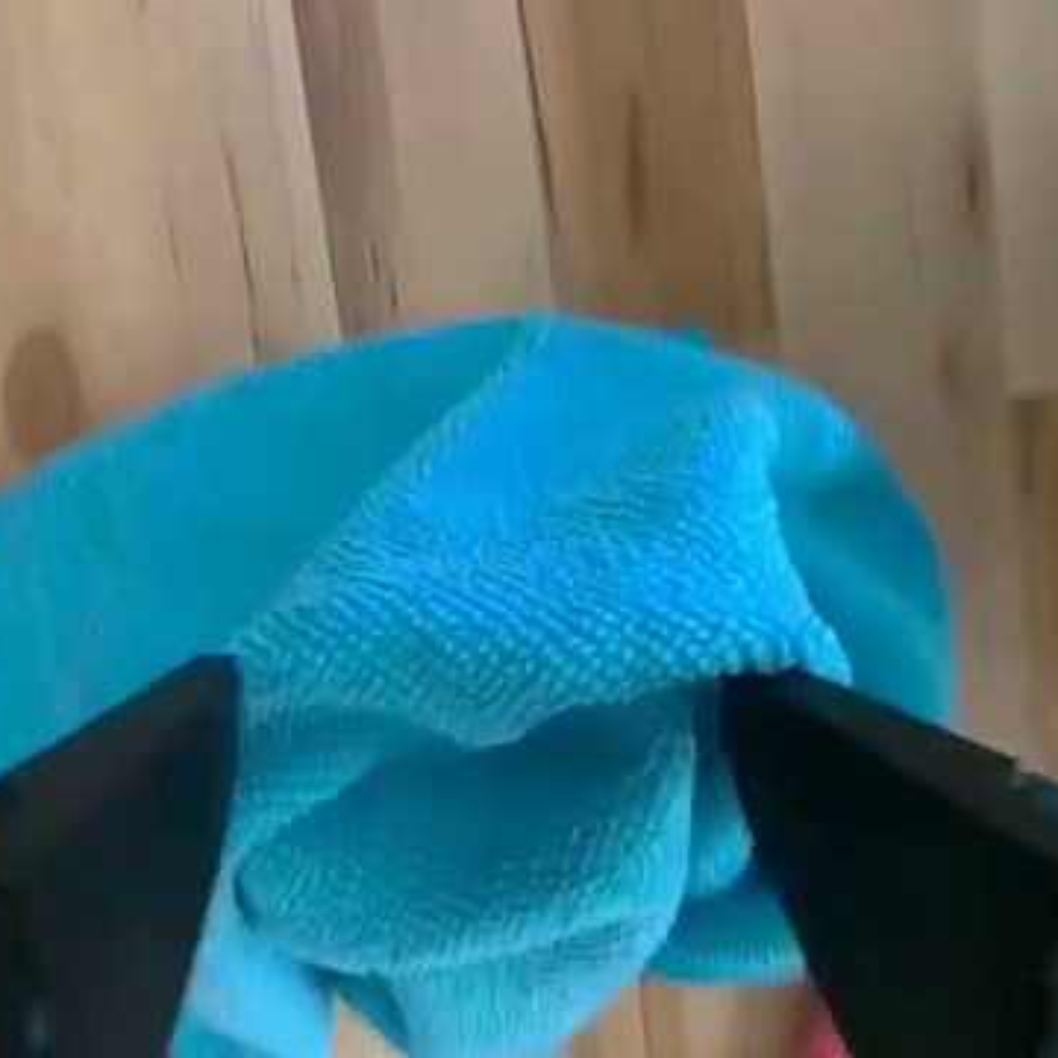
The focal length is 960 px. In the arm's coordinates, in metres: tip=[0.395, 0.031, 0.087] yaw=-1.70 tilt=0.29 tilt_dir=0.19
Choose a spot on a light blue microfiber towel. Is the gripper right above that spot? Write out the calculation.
Light blue microfiber towel: pixel (474, 662)
Going straight down, the gripper lands at: (494, 692)
Offset right in the image ≈ -0.003 m
Offset up in the image ≈ 0.006 m
Image right, in the arm's axes = (cos(yaw), sin(yaw)) = (cos(-1.70), sin(-1.70)) = (-0.129, -0.992)
Image up, in the arm's axes = (-sin(yaw), cos(yaw)) = (0.992, -0.129)
Move = offset right × image right + offset up × image up = -0.003 × (-0.129, -0.992) + 0.006 × (0.992, -0.129) = (0.006, 0.002) m
Goal = tip + move = (0.395, 0.031) + (0.006, 0.002) = (0.401, 0.033) m
Distance to move = √(0.006² + 0.002²) = 0.006 m
Lined up (within 0.02 m)? 0.006 < 0.02, so yes
